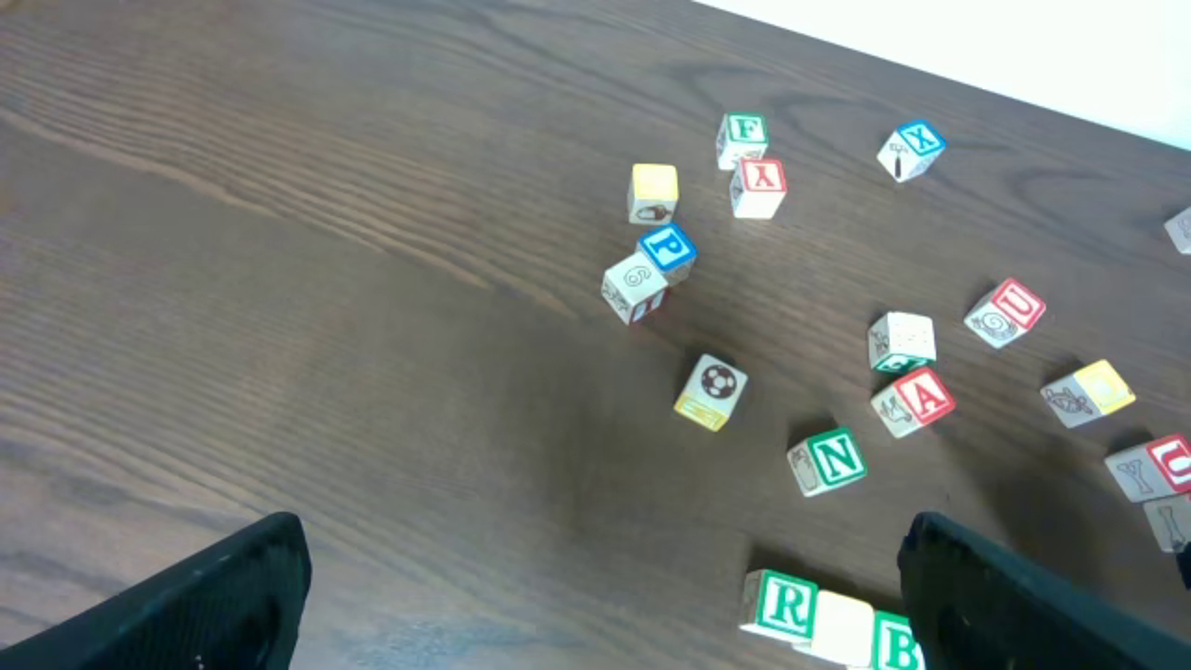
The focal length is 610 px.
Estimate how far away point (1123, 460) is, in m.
0.377
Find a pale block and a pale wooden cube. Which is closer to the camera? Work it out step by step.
Pale block: at (741, 138), depth ≈ 44.3 cm
Pale wooden cube: at (713, 389), depth ≈ 35.4 cm
Compare the depths: 35.4 < 44.3
Answer: pale wooden cube
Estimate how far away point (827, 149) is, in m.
0.487
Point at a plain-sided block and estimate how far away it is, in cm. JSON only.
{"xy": [899, 334], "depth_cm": 38.2}
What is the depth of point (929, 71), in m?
0.540
